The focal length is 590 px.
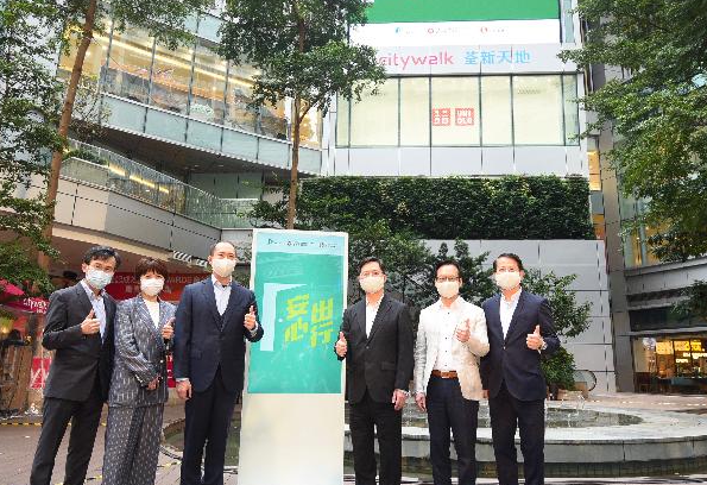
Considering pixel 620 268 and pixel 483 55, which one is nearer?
pixel 483 55

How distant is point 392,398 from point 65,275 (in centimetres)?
790

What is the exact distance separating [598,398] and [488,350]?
51.3 ft

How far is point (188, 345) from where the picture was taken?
172 inches

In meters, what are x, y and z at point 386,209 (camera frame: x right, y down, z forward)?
(1.22, -1.23, 22.15)

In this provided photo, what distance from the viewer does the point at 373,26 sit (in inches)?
935

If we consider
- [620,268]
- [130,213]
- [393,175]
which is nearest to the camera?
[130,213]

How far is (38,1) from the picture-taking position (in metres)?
12.2

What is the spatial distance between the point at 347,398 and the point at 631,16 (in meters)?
17.0

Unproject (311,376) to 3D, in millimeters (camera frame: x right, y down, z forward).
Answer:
(-345, 1089, 4846)

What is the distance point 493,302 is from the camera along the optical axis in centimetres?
466

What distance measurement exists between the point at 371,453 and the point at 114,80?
856 inches

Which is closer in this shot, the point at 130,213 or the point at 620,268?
the point at 130,213

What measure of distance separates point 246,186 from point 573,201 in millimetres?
13527

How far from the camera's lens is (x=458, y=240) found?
20.0m

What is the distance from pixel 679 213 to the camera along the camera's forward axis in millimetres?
14119

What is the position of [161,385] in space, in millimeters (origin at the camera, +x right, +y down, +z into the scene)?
(-1462, 1085, 4434)

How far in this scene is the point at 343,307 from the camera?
4946 millimetres

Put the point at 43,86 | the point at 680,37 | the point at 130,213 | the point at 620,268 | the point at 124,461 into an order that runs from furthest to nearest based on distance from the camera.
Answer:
1. the point at 620,268
2. the point at 130,213
3. the point at 680,37
4. the point at 43,86
5. the point at 124,461

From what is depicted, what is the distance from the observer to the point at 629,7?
17.2 m

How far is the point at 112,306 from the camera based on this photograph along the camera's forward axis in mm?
4423

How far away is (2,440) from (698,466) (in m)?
9.22

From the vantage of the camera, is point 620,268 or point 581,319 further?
point 620,268
